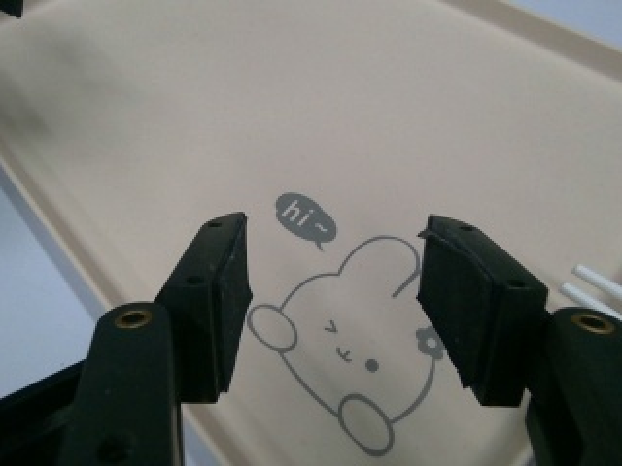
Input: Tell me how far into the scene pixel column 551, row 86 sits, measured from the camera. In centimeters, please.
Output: 22.3
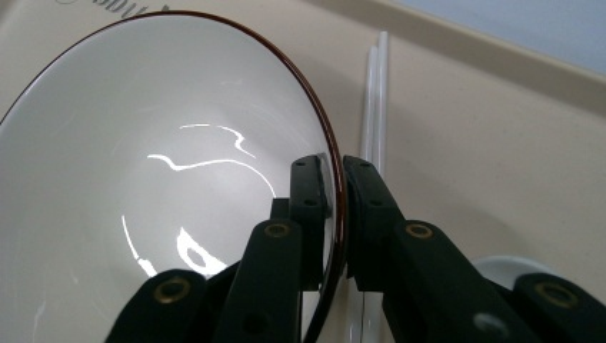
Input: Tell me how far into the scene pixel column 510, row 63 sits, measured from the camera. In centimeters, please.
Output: 11.6
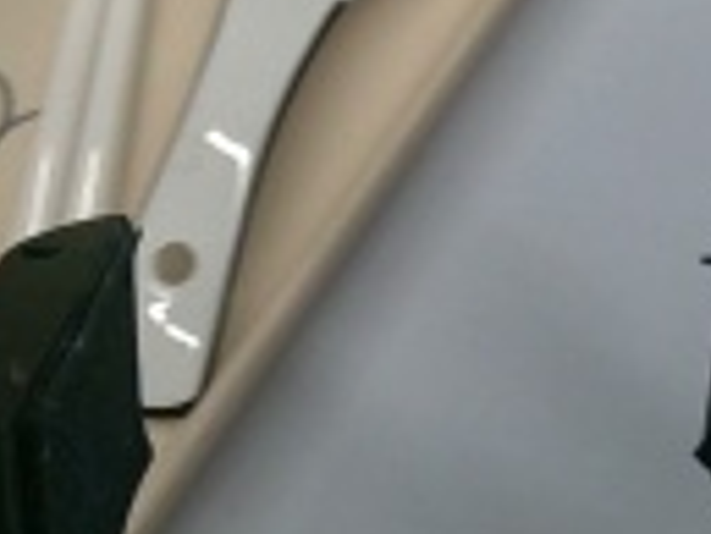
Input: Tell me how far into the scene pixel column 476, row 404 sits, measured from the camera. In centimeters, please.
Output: 16.6
